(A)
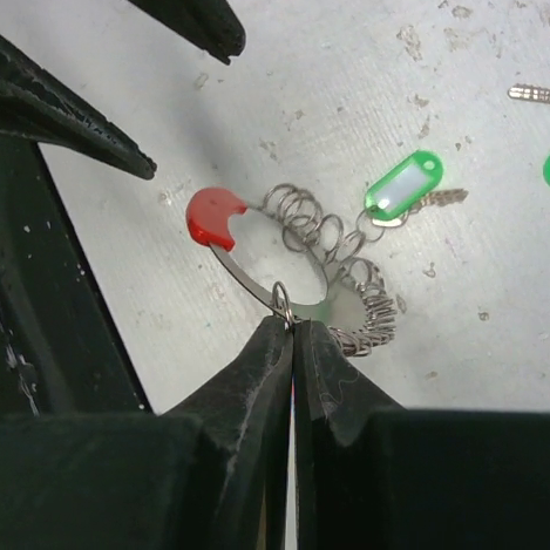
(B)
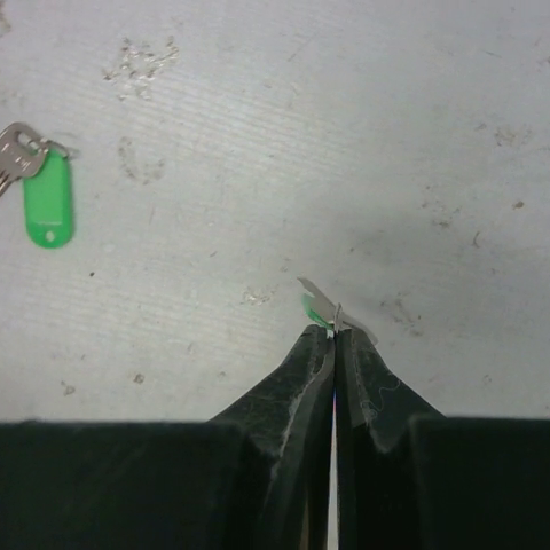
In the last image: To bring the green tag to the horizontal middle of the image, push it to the right.
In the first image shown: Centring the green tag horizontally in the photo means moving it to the left.
